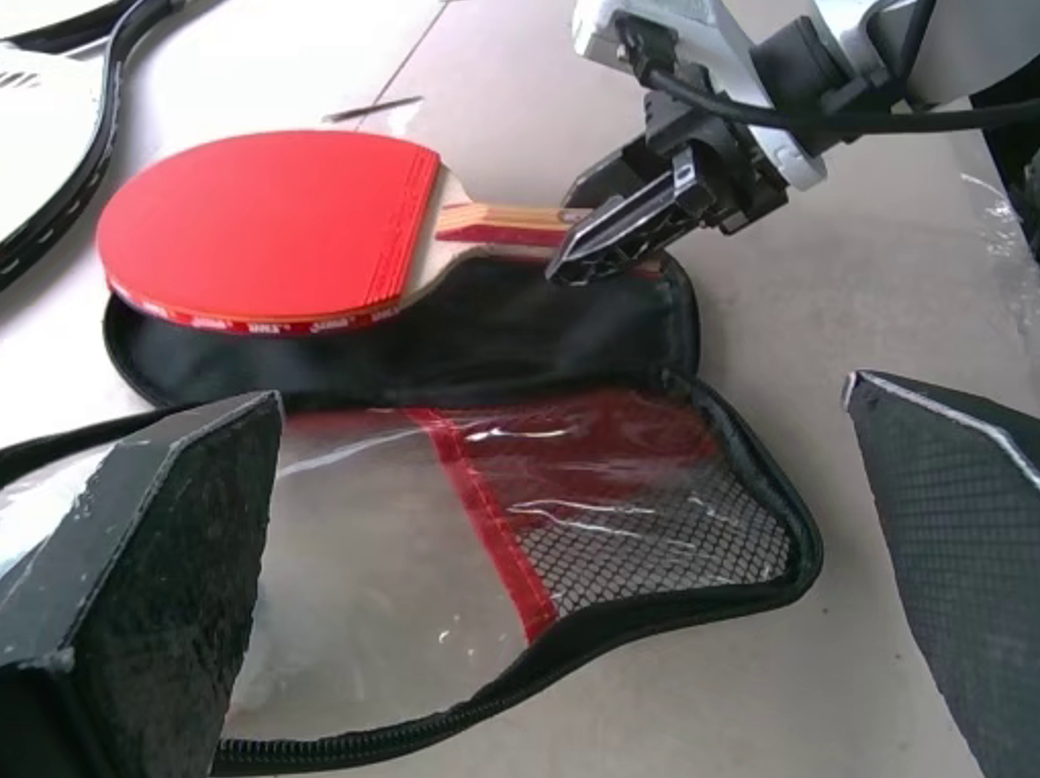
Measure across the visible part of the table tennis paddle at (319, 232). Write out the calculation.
Real size: about 19.2 cm
Opposite edges: (99, 232), (562, 232)
Size in the image = 562 - 99 = 463 px
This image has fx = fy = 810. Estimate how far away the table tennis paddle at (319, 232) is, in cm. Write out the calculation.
Depth = focal length * real size / size in the image = 810 * 19.2 / 463 = 33.6 cm
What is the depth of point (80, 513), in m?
0.067
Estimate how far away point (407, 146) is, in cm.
38.2
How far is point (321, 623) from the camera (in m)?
0.256
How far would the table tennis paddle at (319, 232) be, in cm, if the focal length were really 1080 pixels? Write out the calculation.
Depth = focal length * real size / size in the image = 1080 * 19.2 / 463 = 44.8 cm
